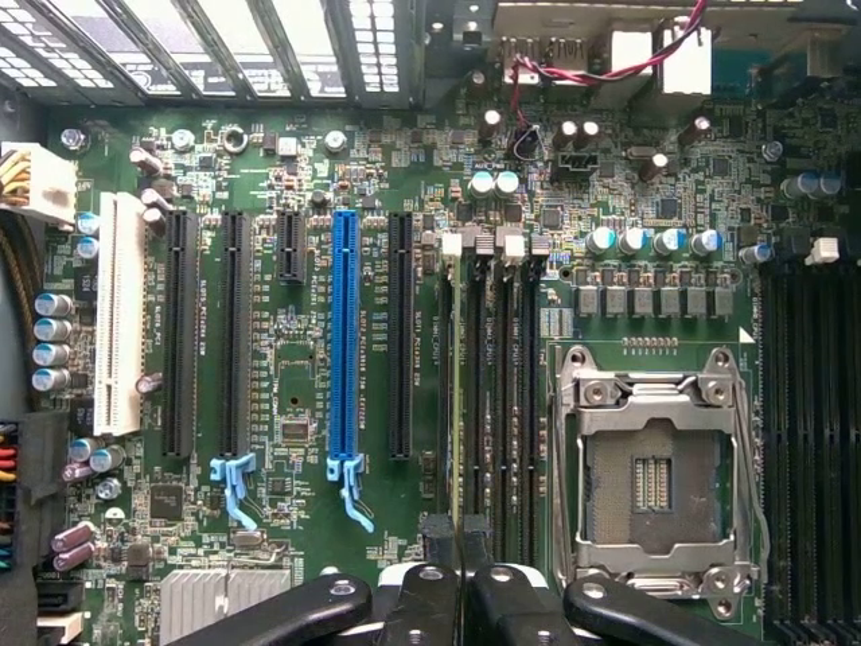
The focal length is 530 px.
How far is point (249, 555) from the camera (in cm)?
19.9
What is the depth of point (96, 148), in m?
0.203
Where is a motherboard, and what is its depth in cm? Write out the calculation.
Position in the image: (347, 329)
Edge pixels: (39, 373), (761, 363)
Span in pixels = sqrt((761 - 39)**2 + (373 - 363)**2) = 722 px
Real span ~ 27.4 cm
Distance from the camera = focal length * real span / span in pixels = 530 * 27.4 / 722 = 20.1 cm
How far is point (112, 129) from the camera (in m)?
0.204
